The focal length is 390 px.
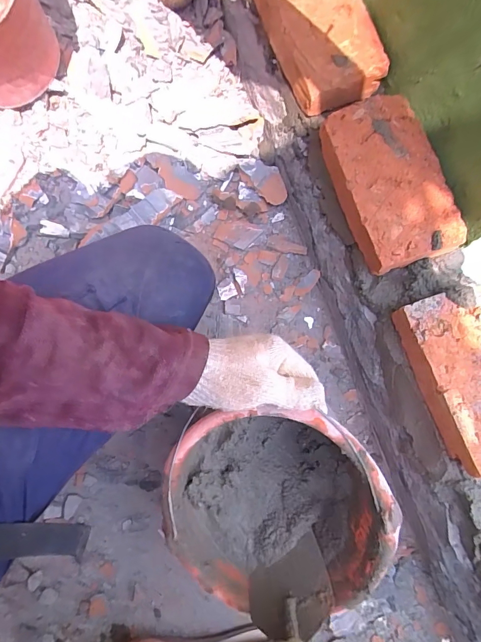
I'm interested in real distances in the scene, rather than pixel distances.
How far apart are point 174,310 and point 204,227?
28.5cm

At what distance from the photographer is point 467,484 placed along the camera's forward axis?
424mm

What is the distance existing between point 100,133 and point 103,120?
0.021 meters

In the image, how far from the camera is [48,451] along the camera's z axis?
31.3 centimetres

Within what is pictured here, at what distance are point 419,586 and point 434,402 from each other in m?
0.299

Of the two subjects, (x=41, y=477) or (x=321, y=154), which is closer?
(x=41, y=477)

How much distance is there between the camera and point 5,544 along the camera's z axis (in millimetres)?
283

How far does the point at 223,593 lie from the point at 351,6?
701 millimetres

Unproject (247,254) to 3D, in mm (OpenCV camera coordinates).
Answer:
(10, -103, 602)

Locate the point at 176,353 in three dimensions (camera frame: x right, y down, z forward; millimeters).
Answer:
(-50, 25, 304)

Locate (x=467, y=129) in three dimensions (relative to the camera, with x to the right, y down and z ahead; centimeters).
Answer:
(23.4, -19.7, 40.0)

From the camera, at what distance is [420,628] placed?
0.527 metres

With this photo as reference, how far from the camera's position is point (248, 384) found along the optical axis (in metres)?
0.311

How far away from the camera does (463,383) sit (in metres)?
0.402

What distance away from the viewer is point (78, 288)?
0.336 meters

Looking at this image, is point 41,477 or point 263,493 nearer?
point 41,477

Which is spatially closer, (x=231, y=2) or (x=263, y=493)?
(x=263, y=493)

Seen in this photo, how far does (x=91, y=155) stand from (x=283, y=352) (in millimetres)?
493

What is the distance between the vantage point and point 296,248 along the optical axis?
0.598 meters

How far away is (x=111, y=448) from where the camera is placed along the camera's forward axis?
559 mm

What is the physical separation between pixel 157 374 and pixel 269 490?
10.21 inches

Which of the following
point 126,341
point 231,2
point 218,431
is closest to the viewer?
point 126,341

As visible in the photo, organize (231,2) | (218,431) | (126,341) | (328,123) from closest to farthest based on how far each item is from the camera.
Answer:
(126,341), (218,431), (328,123), (231,2)
